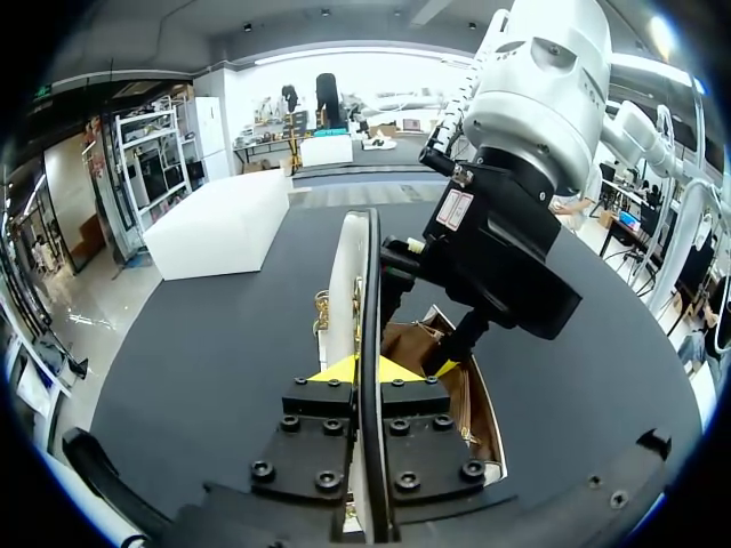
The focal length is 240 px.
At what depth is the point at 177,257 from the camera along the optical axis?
18.05 inches

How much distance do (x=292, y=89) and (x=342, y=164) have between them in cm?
439.9

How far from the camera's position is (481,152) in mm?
133

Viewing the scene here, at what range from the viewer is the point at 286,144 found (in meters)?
4.664

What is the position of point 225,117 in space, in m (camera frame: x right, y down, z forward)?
(-3.153, -3.517, 3.953)

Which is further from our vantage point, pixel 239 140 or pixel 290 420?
pixel 239 140

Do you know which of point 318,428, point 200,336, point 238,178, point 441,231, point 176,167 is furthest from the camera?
point 176,167

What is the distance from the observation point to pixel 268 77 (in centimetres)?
387.2

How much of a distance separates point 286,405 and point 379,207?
75.3 cm

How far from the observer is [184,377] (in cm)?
28.2

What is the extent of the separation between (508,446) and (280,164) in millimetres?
5662

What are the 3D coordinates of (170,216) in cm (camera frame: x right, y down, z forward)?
(-50.8, -14.7, 46.9)

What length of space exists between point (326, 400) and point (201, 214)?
0.536 metres

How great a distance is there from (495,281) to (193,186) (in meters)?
4.549

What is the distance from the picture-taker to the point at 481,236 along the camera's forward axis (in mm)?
122

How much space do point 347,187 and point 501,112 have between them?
2.999 ft

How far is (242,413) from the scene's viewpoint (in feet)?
0.825

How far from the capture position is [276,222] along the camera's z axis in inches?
26.13

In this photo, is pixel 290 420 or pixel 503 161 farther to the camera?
pixel 503 161

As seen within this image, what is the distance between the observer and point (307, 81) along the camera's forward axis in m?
4.054

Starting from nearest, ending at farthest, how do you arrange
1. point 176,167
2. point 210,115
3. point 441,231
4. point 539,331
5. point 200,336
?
point 539,331 < point 441,231 < point 200,336 < point 176,167 < point 210,115

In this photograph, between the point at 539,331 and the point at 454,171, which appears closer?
the point at 539,331

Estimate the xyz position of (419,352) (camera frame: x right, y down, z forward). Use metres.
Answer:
(0.058, 0.085, 0.243)
